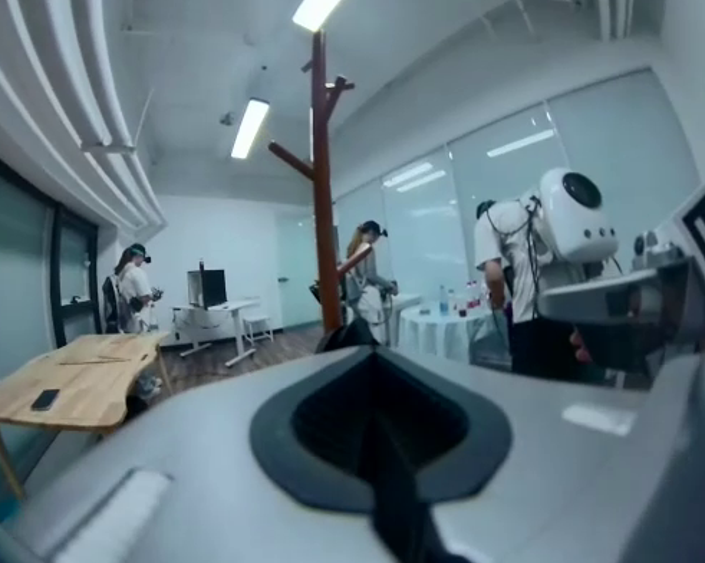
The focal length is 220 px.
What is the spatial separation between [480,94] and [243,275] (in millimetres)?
4459

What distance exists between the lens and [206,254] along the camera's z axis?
11.142 ft

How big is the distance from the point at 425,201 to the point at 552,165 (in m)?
1.423

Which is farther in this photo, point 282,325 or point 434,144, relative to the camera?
point 282,325

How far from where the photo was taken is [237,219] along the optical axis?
3.699 metres

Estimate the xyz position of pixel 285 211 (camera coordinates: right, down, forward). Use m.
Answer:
(-1.414, -1.408, 4.230)

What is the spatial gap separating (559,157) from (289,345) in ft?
13.904

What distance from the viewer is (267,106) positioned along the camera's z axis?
1.777 metres

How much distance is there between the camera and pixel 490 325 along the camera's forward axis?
4.857ft

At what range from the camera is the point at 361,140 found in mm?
3067

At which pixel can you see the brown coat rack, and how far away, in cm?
(325, 200), 35.5 cm

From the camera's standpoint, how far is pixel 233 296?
12.078ft

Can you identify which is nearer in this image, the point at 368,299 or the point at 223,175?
the point at 368,299

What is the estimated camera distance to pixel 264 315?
13.182 ft

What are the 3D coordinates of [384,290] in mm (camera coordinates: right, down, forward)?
(306, 94, 2106)

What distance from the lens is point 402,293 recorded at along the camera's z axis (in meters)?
2.794

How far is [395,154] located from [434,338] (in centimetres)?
242.8

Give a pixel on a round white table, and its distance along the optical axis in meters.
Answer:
[445, 320], 1.494 meters

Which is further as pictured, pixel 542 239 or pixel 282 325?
pixel 282 325
